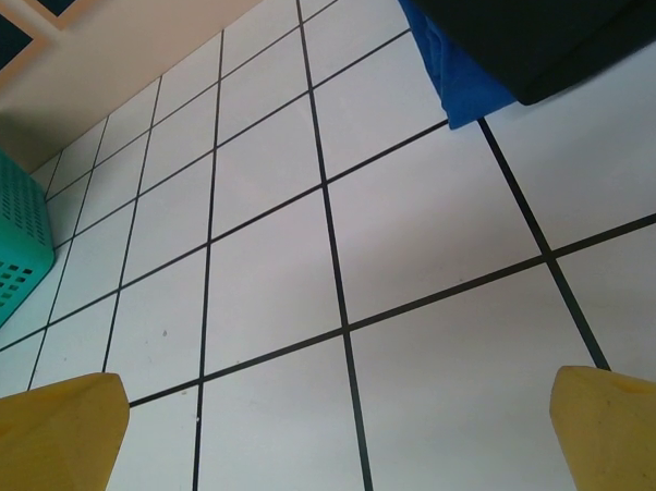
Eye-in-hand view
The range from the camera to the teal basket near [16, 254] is 15.8 in.
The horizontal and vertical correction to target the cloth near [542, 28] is 3.4 in to the right and 2.7 in up.
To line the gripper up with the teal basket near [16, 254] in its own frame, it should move 11.6 in to the left and 4.8 in down.
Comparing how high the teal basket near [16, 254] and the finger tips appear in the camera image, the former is higher.
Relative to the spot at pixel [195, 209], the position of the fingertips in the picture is lower.
